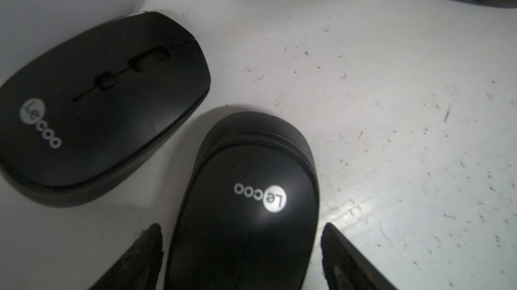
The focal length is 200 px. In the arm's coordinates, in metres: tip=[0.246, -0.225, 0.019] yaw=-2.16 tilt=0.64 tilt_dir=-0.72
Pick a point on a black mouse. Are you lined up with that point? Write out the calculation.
Black mouse: at (250, 207)
Where the gripper would land if it went straight down: (240, 232)
Gap right in the picture ≈ 0.002 m
Gap up in the picture ≈ 0.016 m
Picture right, in the arm's axes = (cos(yaw), sin(yaw)) = (cos(-2.16), sin(-2.16)) = (-0.556, -0.831)
Picture up, in the arm's axes = (-sin(yaw), cos(yaw)) = (0.831, -0.556)
Move = gap right · picture right + gap up · picture up = 0.002 · (-0.556, -0.831) + 0.016 · (0.831, -0.556) = (0.012, -0.011) m
New position = tip + move = (0.246, -0.225) + (0.012, -0.011) = (0.258, -0.236) m
Distance to move = √(0.012² + (-0.011)²) = 0.016 m
Lined up (within 0.02 m)? 0.016 < 0.02, so yes
